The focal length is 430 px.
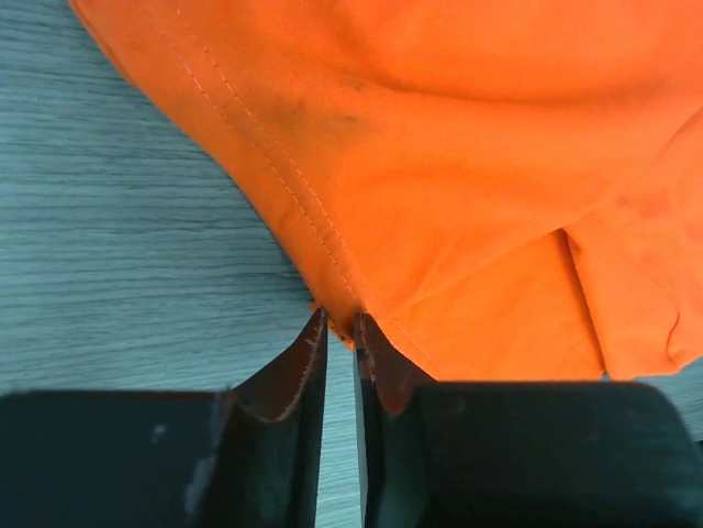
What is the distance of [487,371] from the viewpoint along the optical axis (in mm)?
191

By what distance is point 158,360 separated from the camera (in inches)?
5.58

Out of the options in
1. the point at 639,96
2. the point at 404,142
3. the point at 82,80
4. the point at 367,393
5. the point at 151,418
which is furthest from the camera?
the point at 639,96

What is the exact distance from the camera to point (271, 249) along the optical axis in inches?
5.54

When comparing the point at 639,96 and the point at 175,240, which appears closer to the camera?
the point at 175,240

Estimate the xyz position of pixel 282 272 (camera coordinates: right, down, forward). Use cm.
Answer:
(-2.3, 0.2, 14.5)

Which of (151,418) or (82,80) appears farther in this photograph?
(82,80)

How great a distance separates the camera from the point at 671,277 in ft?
0.634

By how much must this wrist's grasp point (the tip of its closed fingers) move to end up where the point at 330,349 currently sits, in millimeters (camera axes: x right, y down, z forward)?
(-5, 13, 15)

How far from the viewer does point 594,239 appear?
0.170 meters

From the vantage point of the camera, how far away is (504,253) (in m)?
0.164

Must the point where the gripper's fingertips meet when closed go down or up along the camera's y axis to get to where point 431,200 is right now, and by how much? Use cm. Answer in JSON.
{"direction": "up", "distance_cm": 4.0}

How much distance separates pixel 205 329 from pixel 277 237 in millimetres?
40

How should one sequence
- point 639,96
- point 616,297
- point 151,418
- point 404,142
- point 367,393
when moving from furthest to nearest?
point 616,297 > point 639,96 > point 404,142 > point 367,393 > point 151,418

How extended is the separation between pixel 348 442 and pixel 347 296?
0.077 metres

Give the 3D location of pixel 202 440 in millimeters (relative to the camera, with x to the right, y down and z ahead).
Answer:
(-11, 13, 32)

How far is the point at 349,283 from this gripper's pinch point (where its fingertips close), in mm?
13

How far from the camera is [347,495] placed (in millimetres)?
200

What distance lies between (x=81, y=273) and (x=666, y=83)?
0.673ft

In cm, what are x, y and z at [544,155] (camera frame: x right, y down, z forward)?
(6.4, -3.7, 14.3)

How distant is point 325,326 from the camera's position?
0.450ft

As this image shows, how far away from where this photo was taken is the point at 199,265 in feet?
0.441

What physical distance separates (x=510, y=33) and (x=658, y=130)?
7.1 centimetres

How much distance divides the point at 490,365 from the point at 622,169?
0.094m

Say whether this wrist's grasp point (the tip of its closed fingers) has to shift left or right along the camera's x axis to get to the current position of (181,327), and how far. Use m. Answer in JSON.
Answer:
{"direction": "left", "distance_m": 0.052}

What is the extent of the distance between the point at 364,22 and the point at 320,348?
0.088 m

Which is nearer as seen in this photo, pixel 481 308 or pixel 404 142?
pixel 404 142
